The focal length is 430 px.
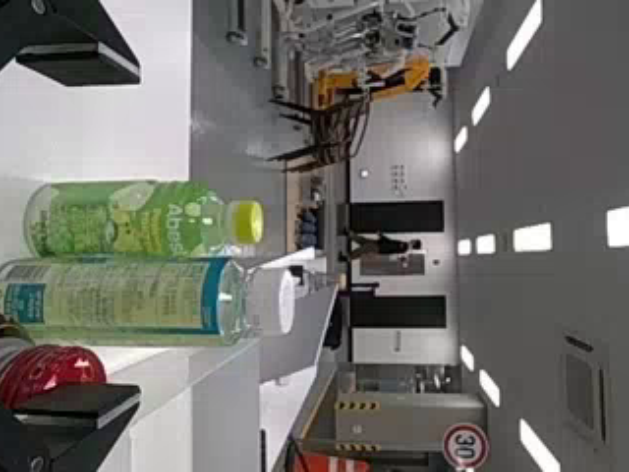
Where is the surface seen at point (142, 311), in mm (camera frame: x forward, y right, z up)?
(243, -95, -42)

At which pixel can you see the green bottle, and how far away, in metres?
[93, 219], 0.283 metres

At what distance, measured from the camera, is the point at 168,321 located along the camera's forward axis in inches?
9.53

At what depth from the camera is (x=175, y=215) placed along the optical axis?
0.276m

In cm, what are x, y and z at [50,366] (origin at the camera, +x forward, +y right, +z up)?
(19.2, -11.5, -5.7)

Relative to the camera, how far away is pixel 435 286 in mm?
6771

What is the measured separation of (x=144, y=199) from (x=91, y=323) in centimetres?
8.2

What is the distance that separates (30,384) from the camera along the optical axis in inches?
7.16

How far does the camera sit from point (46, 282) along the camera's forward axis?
0.836 ft

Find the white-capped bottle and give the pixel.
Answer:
[122,299]

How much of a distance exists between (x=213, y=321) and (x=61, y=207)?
136 millimetres

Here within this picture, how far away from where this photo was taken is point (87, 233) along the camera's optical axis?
0.284 metres

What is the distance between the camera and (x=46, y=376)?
0.619 feet

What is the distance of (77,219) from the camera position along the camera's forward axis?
284 mm
